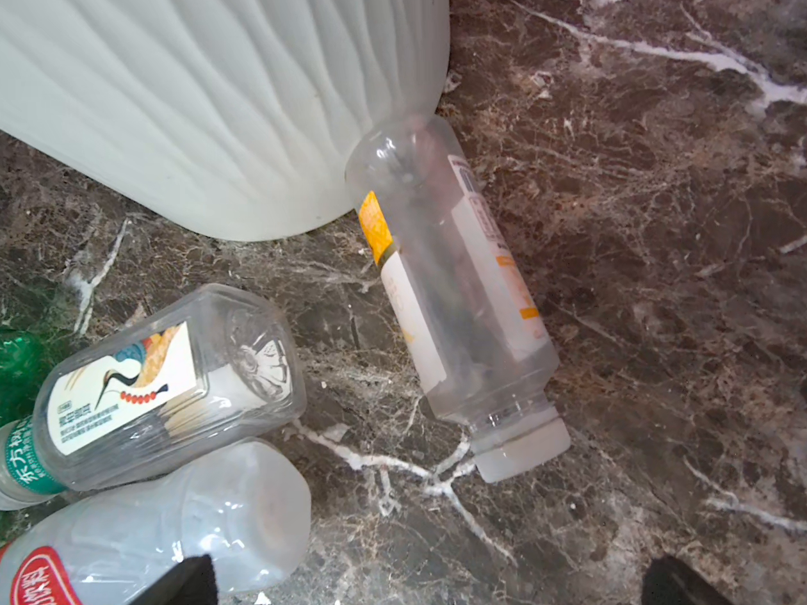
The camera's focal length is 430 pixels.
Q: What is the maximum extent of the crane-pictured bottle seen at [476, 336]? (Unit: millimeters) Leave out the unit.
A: 149
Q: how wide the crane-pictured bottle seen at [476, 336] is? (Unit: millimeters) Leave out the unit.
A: 53
